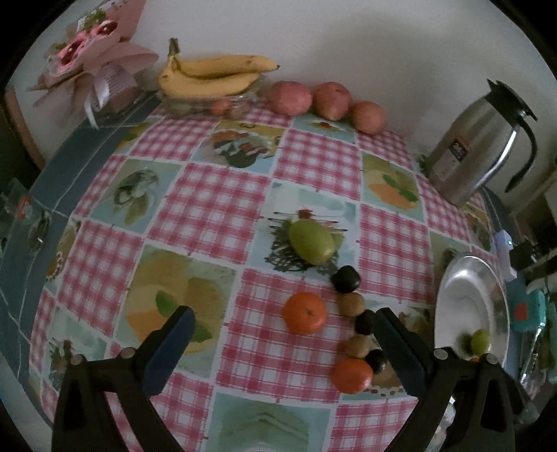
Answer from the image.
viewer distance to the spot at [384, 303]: 21.6 centimetres
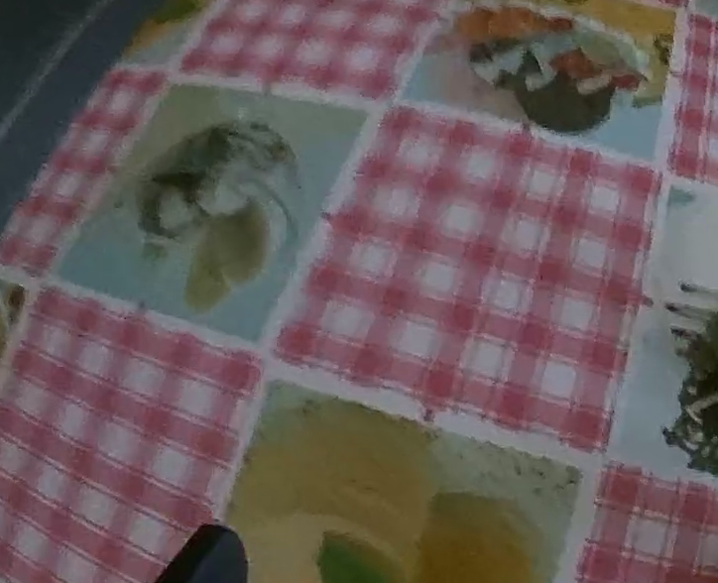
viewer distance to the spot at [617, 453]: 18.3 centimetres
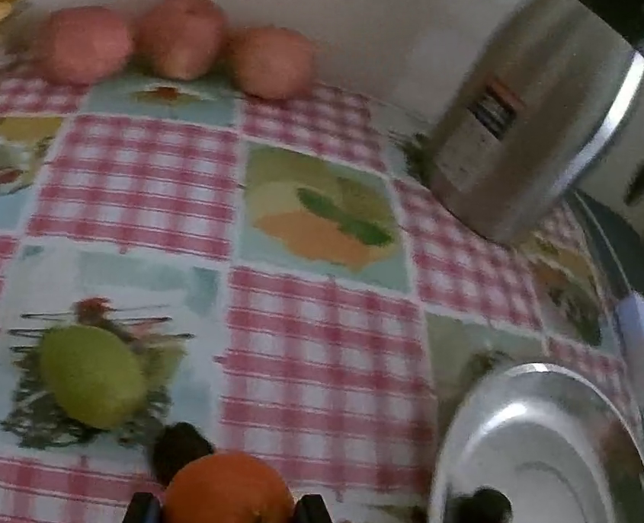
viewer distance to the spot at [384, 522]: 20.5 centimetres
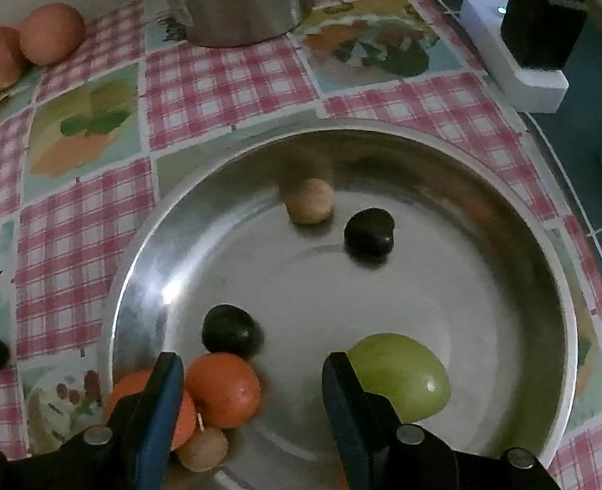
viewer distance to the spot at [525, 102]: 22.6 centimetres
